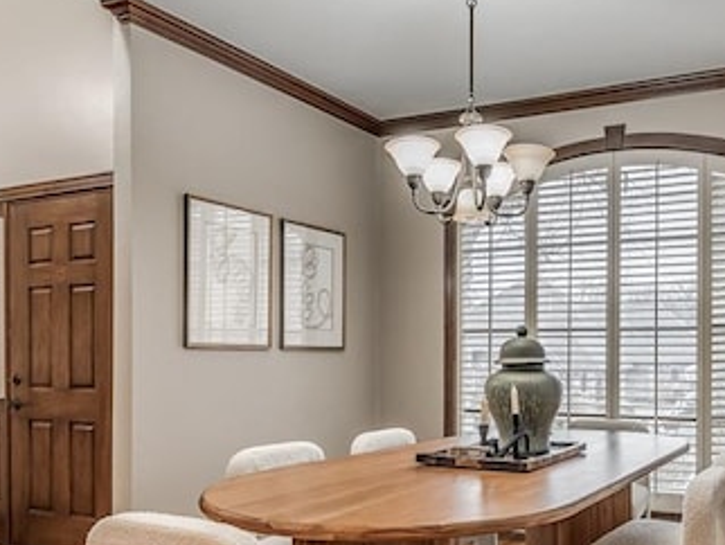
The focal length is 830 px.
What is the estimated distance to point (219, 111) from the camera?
4.29 meters

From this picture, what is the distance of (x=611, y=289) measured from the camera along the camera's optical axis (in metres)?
4.54

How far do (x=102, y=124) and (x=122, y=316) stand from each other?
1244 mm

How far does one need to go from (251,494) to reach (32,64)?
3662 mm

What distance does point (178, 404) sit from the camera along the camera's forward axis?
392cm

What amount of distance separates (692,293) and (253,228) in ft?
7.71

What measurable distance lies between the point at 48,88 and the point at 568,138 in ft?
9.36

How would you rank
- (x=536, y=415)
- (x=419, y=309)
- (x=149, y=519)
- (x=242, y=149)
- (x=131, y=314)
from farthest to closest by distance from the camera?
(x=419, y=309)
(x=242, y=149)
(x=131, y=314)
(x=536, y=415)
(x=149, y=519)

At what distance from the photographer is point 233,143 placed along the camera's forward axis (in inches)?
171

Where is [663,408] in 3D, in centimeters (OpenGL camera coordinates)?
(164, -74, -429)

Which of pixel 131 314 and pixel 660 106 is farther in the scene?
pixel 660 106

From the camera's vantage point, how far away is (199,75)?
419 centimetres

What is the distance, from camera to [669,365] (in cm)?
430

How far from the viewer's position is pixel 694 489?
1.90 meters

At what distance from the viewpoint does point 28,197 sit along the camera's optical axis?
4.90m

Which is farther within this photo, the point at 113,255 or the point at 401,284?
the point at 401,284

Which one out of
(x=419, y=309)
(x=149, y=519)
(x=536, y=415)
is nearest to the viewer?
(x=149, y=519)

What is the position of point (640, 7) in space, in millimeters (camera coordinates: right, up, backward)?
(1214, 1143, -3611)

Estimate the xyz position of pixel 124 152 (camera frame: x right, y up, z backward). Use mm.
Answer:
(-1006, 504, -3824)

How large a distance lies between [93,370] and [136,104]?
1460mm

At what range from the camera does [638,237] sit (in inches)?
177

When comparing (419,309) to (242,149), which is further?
(419,309)

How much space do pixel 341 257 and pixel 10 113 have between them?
6.53 ft
